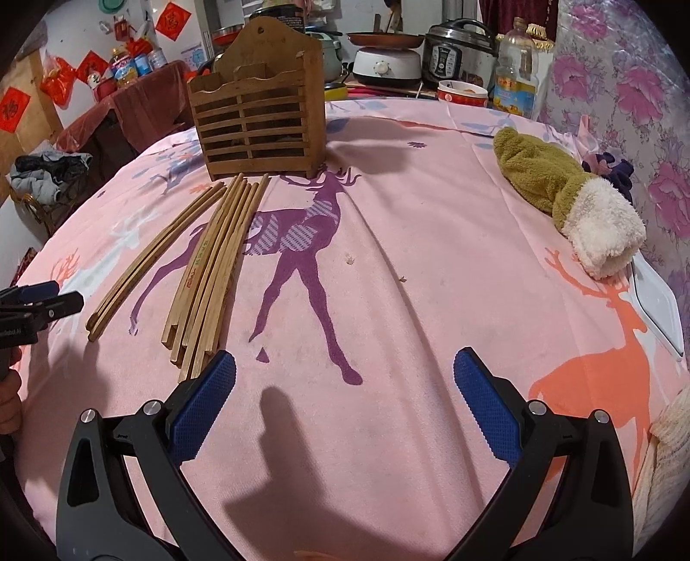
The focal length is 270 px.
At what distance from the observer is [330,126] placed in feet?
1.220

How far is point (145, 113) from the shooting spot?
1.122 m

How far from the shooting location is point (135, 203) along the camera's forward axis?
10.89 inches

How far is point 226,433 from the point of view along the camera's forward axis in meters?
0.106

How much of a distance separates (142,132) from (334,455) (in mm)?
1986

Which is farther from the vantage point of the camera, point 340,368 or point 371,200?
point 371,200

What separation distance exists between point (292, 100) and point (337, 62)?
0.718m

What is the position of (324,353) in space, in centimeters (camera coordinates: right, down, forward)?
(-1.1, 4.0, 13.5)

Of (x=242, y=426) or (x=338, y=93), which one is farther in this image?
(x=338, y=93)

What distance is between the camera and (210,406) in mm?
81

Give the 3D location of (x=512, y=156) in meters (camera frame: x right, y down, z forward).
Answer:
(0.172, -0.124, 0.213)

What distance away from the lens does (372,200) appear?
221 mm

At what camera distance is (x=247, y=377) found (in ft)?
0.417

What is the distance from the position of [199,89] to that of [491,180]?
0.351 meters

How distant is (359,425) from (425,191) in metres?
0.203

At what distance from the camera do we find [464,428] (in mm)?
101

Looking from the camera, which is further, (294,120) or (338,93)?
(338,93)

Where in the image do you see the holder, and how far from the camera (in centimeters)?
(259, 117), 23.1 centimeters
